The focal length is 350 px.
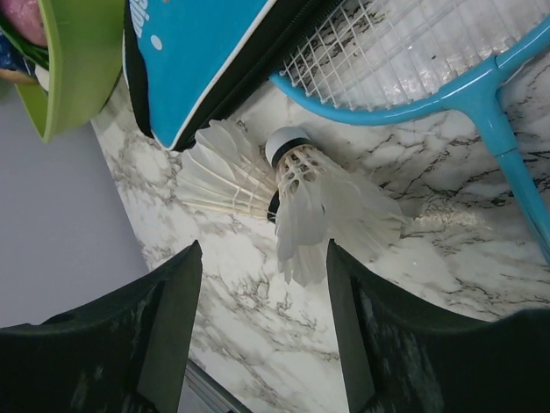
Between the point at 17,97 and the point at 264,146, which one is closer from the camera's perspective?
the point at 264,146

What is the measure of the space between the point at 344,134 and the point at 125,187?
0.463 m

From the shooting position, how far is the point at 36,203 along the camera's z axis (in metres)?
0.550

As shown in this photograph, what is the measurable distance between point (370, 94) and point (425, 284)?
9.8cm

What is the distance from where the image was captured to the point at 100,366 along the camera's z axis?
0.214 feet

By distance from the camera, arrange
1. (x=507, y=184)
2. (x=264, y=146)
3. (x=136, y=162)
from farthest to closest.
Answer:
(x=136, y=162) > (x=264, y=146) > (x=507, y=184)

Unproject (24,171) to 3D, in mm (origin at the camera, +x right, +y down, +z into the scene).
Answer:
(-396, -55, 540)

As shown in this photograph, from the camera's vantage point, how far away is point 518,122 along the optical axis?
0.119m

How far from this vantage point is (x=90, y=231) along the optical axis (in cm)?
59.6

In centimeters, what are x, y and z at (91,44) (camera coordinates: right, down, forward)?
(-15.5, -13.7, 29.1)

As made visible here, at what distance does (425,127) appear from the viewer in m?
0.145

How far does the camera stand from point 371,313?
0.269 feet

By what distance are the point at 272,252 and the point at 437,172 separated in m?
0.156

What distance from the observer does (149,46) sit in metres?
0.254

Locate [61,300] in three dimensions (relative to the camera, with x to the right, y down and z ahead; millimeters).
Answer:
(-356, 156, 571)

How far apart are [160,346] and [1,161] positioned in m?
0.586

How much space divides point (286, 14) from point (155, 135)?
0.681ft

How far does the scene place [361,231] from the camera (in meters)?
0.182

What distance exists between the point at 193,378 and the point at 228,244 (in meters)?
0.452

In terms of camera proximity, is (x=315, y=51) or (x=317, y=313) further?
(x=317, y=313)

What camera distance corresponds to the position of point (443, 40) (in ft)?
0.420

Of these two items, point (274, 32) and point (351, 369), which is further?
point (274, 32)

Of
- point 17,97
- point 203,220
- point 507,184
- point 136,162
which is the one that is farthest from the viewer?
point 17,97
